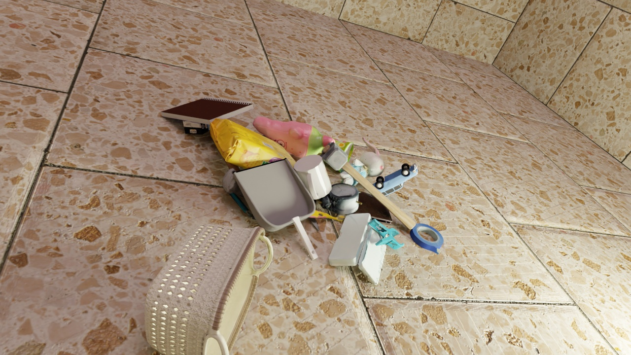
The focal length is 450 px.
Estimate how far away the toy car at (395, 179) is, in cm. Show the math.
Edge pixels: (375, 188), (417, 167)
Actual size across the view ≈ 13.6 cm
Size in the image = √((417 − 375)² + (188 − 167)²) = 47 px
Depth = focal length × actual size / size in the image = 450 × 13.6 / 47 = 130.2 cm
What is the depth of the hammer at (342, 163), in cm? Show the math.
Edge pixels: (324, 146), (410, 229)
Actual size across the view ≈ 31.6 cm
Size in the image = √((410 − 324)² + (229 − 146)²) = 120 px
Depth = focal length × actual size / size in the image = 450 × 31.6 / 120 = 118.5 cm
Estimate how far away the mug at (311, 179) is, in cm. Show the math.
Edge pixels: (303, 157), (327, 195)
Actual size across the view ≈ 11.4 cm
Size in the image = √((327 − 303)² + (195 − 157)²) = 45 px
Depth = focal length × actual size / size in the image = 450 × 11.4 / 45 = 114.0 cm
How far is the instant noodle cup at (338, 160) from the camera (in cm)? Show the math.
Edge pixels: (319, 139), (353, 147)
Actual size across the view ≈ 10.5 cm
Size in the image = √((353 − 319)² + (147 − 139)²) = 35 px
Depth = focal length × actual size / size in the image = 450 × 10.5 / 35 = 135.0 cm
